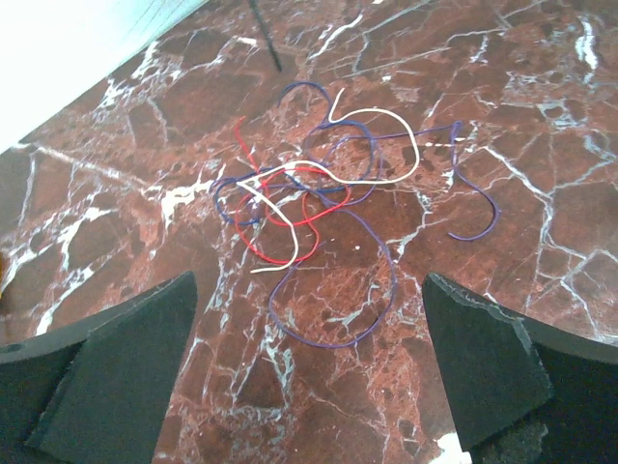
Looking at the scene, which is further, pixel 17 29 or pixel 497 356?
pixel 17 29

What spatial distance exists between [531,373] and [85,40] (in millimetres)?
688

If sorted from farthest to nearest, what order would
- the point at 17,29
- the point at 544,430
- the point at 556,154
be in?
the point at 17,29
the point at 556,154
the point at 544,430

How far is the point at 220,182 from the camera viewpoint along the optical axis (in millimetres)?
414

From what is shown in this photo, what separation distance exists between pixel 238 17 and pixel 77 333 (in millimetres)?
623

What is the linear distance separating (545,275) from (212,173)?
0.337m

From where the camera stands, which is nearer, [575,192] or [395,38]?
[575,192]

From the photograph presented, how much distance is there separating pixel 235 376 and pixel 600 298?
28.8 cm

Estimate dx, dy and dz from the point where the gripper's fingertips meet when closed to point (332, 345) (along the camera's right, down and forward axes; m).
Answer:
(0.024, 0.071, 0.151)

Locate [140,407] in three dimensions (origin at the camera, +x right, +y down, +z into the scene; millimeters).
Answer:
(-46, 48, 102)

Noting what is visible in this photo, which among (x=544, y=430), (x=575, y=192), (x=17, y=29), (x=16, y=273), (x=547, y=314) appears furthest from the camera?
(x=17, y=29)

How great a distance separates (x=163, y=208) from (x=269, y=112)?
6.71 inches

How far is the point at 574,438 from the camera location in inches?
2.62

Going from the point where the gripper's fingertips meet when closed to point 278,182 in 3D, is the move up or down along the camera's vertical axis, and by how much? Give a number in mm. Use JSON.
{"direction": "up", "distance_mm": 72}

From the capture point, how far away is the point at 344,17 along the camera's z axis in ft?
1.765

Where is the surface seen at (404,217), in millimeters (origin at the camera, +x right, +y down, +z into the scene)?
(87, -14, 349)

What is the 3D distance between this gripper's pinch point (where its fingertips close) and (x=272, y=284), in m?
0.193

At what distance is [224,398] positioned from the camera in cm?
29.4

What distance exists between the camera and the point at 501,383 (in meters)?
0.090

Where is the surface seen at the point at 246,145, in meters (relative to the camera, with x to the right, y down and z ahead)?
(-0.073, -0.101, 0.436)

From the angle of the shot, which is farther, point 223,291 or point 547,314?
point 223,291

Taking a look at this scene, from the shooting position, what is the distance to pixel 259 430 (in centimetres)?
27.8

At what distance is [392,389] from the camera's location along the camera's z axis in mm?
277

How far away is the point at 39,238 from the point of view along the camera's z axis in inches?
16.45

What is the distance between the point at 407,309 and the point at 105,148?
418 millimetres

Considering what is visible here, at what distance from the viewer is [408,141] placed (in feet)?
1.301

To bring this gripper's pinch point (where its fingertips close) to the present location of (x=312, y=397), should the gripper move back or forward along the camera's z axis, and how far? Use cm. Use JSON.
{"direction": "forward", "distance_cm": 13.4}
